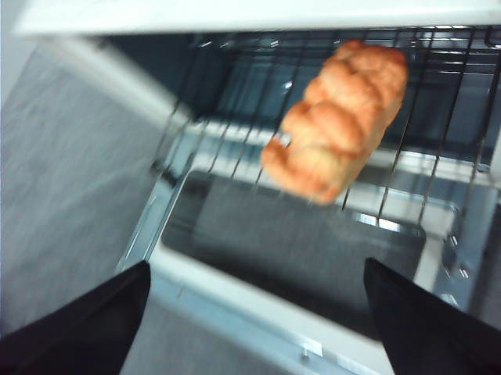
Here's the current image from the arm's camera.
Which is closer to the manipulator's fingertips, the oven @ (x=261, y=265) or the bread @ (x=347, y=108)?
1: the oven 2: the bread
2
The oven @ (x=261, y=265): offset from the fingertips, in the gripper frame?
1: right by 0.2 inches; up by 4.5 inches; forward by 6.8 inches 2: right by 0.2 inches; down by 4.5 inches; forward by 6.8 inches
2
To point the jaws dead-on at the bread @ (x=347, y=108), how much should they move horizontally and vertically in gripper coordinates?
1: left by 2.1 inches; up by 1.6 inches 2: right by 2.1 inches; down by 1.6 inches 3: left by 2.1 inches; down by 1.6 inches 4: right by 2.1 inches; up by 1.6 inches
4
